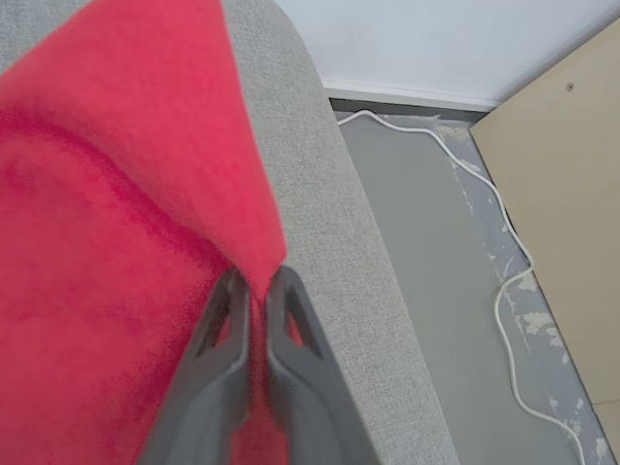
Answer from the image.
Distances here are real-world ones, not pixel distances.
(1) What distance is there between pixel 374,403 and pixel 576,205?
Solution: about 76.2 centimetres
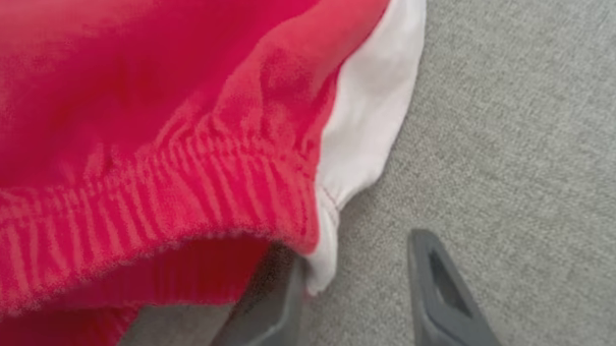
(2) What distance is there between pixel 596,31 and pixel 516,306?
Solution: about 8.7 centimetres
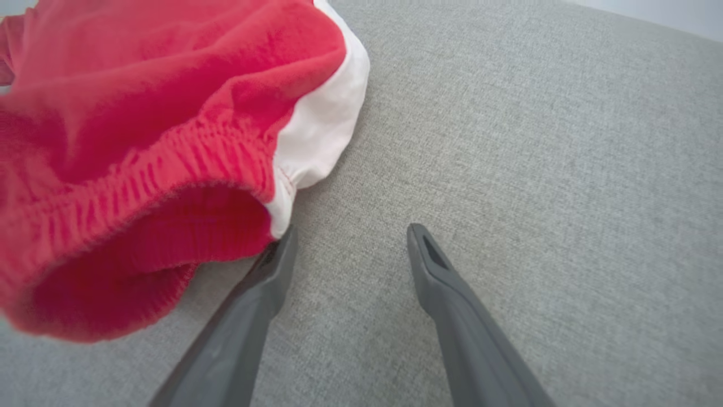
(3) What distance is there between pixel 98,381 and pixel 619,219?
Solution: about 20.4 centimetres
